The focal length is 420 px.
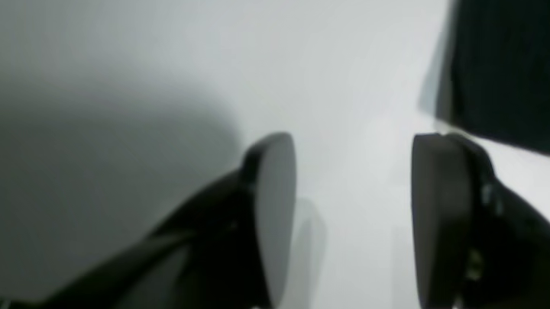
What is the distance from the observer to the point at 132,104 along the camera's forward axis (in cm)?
18.9

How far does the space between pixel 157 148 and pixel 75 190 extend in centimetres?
3.5

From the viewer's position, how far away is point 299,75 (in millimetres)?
186

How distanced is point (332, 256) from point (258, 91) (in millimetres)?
78

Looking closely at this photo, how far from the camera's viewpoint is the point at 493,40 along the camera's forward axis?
18.1 centimetres

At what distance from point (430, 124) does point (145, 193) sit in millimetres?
125

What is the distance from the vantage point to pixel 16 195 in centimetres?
18.7

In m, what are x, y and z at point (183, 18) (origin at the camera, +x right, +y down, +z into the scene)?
(-0.038, -0.059, 0.193)

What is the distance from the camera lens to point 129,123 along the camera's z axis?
7.41 inches

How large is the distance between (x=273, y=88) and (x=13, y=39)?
0.107 metres

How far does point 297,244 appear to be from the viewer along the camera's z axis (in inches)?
6.92

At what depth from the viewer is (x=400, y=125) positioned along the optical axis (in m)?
0.179

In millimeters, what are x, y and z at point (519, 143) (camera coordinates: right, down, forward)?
(111, -5, 173)

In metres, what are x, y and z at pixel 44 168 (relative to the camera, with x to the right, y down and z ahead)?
(-0.090, 0.006, 0.188)

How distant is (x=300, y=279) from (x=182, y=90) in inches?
3.71

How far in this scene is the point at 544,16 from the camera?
18.1cm

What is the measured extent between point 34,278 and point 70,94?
0.074m

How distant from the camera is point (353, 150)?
17.9 centimetres
